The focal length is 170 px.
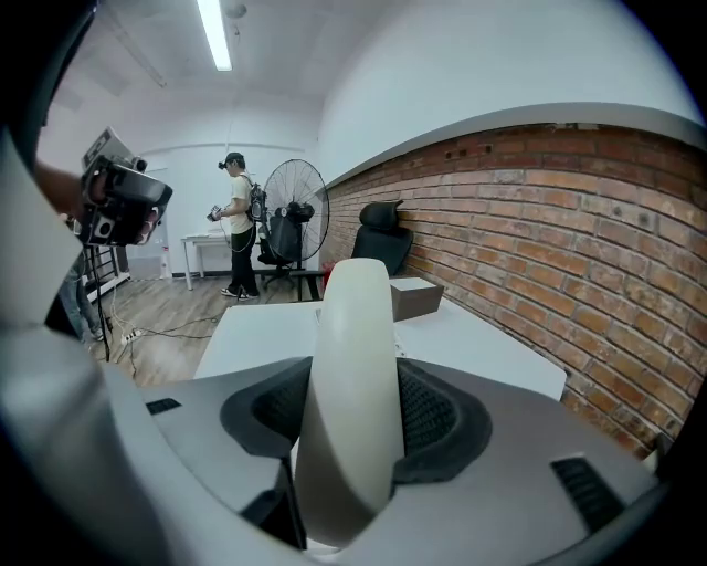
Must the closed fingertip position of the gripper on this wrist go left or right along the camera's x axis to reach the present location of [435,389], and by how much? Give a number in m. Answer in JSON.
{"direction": "right", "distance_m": 0.040}

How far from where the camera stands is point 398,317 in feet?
1.57

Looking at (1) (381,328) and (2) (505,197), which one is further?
(2) (505,197)

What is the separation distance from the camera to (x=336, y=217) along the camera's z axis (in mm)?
1954

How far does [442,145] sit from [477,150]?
0.20 m

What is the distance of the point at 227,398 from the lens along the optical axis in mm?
45

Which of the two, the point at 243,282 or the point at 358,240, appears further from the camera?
the point at 243,282

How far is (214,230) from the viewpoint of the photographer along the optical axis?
85.97 inches

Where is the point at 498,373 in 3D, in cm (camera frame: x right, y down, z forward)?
(33.0, 21.4, 29.2)

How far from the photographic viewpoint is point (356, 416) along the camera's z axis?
2.65 inches

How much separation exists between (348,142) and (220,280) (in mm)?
2672

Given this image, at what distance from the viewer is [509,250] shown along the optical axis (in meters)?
0.44

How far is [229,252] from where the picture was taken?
234.0 cm

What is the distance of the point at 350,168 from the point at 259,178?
1947 millimetres

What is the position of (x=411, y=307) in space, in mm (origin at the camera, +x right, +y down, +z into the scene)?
(166, 81, 490)

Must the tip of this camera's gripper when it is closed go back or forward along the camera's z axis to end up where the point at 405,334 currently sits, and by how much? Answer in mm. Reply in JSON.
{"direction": "forward", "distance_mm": 323}

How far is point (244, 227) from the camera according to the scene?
1.57m

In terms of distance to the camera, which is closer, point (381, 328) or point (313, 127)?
point (381, 328)

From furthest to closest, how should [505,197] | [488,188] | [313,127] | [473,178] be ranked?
1. [313,127]
2. [473,178]
3. [488,188]
4. [505,197]

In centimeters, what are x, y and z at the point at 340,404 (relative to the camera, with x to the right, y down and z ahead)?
(-0.8, 6.0, 7.1)

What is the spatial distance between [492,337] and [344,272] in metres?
0.56

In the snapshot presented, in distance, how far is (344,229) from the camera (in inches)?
69.08

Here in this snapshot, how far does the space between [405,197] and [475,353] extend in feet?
2.76

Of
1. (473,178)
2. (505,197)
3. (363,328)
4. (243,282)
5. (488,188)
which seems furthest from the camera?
(243,282)

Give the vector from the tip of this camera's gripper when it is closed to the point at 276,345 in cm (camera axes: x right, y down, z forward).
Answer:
(-16.7, 8.8, 22.8)

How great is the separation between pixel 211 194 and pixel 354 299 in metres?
3.26

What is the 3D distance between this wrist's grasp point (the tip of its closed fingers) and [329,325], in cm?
3.0
